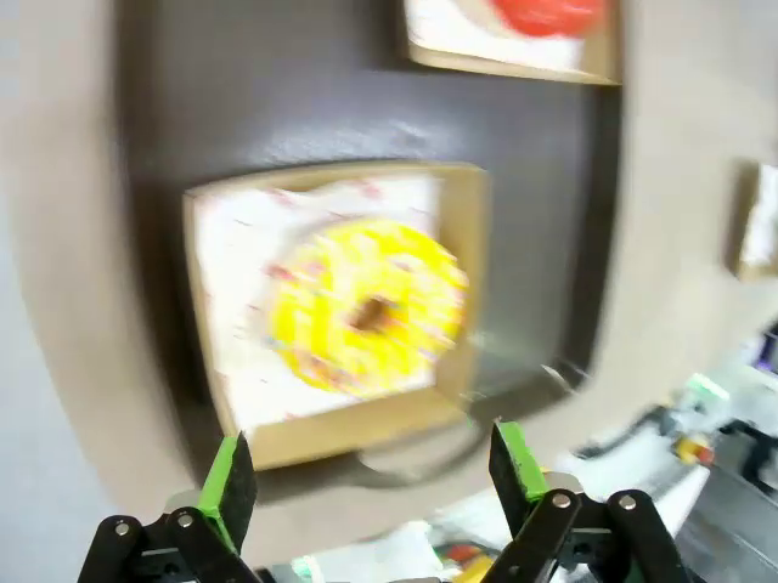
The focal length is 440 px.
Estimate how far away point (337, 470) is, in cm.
26.2
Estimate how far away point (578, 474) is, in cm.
69.6
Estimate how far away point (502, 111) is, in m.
0.235
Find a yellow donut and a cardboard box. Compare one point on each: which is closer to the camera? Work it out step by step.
Yellow donut: pixel (366, 315), depth ≈ 21.4 cm
Cardboard box: pixel (373, 422), depth ≈ 24.6 cm
Comparison: 21.4 < 24.6
Closer: yellow donut
